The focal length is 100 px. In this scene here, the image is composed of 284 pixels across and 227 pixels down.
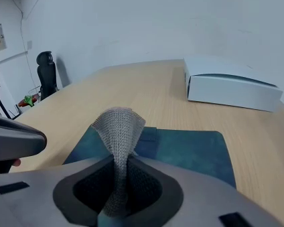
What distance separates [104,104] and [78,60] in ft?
3.907

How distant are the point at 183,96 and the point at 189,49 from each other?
68.0 centimetres

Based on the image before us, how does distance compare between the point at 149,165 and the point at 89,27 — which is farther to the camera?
the point at 89,27

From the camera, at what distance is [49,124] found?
0.703 ft

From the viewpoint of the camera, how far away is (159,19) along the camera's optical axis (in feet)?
2.025

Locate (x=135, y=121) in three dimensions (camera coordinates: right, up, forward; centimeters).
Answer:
(-0.7, -0.9, 11.6)

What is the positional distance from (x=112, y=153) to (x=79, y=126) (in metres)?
0.153

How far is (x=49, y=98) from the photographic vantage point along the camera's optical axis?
1.280 feet

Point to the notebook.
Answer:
(187, 149)

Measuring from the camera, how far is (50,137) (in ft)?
0.574

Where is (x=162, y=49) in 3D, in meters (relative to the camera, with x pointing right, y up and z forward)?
(0.185, 0.513, 0.752)

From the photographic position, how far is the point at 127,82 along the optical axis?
1.360ft

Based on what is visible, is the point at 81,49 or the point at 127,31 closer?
the point at 127,31

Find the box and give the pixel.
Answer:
(230, 92)

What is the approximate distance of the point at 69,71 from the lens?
1158mm

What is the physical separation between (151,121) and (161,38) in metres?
0.802

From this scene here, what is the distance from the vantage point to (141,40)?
747mm

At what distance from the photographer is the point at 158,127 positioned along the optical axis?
0.186m

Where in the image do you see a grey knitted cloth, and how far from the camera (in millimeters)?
(118,129), 105 millimeters

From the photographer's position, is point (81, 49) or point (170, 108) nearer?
point (170, 108)
